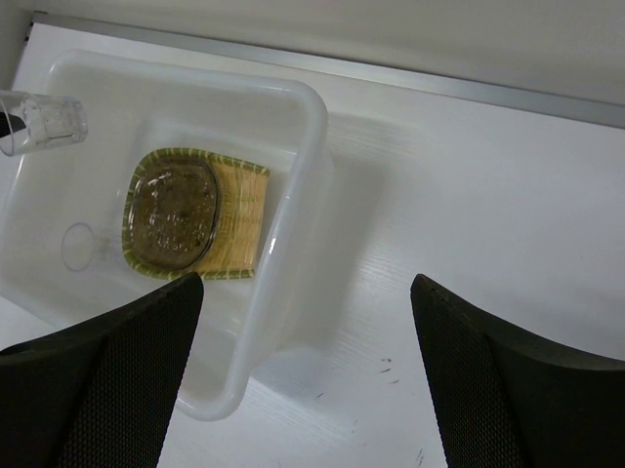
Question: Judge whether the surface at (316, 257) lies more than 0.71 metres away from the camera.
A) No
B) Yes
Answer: A

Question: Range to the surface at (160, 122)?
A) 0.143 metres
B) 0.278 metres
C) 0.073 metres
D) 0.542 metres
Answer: D

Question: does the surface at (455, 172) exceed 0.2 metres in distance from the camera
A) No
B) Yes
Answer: B

